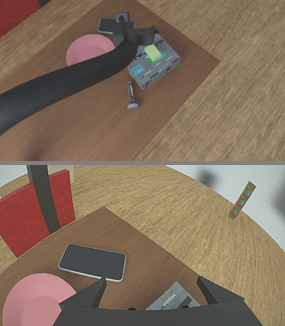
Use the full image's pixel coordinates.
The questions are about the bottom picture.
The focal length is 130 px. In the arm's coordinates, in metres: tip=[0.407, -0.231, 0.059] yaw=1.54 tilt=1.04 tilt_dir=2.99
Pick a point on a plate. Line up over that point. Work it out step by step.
Plate: pixel (36, 300)
Spot straight below the gripper: (134, 308)
Offset right in the image: about -0.201 m
Offset up in the image: about -0.022 m (measured parallel to the ground, though from here the point appears above the landing spot)
Image right, in the arm's axes = (cos(yaw), sin(yaw)) = (cos(1.54), sin(1.54)) = (0.031, 1.000)
Image up, in the arm's axes = (-sin(yaw), cos(yaw)) = (-1.000, 0.031)
Move = offset right * image right + offset up * image up = -0.201 * (0.031, 1.000) + (-0.022) * (-1.000, 0.031) = (0.016, -0.202) m
Target = tip + move = (0.407, -0.231) + (0.016, -0.202) = (0.423, -0.433) m
Distance to move = sqrt(0.016^2 + (-0.202)^2) = 0.203 m
Lined up to begin with (within 0.02 m)? 0.203 >= 0.02, so no
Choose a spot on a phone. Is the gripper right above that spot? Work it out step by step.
Phone: pixel (93, 262)
Spot straight below the gripper: (134, 308)
Offset right in the image: about -0.093 m
Offset up in the image: about 0.086 m
Image right, in the arm's axes = (cos(yaw), sin(yaw)) = (cos(1.54), sin(1.54)) = (0.031, 1.000)
Image up, in the arm's axes = (-sin(yaw), cos(yaw)) = (-1.000, 0.031)
Move = offset right * image right + offset up * image up = -0.093 * (0.031, 1.000) + 0.086 * (-1.000, 0.031) = (-0.089, -0.090) m
Target = tip + move = (0.407, -0.231) + (-0.089, -0.090) = (0.318, -0.321) m
Distance to move = sqrt((-0.089)^2 + (-0.090)^2) = 0.127 m
Lined up (within 0.02 m)? 0.127 >= 0.02, so no
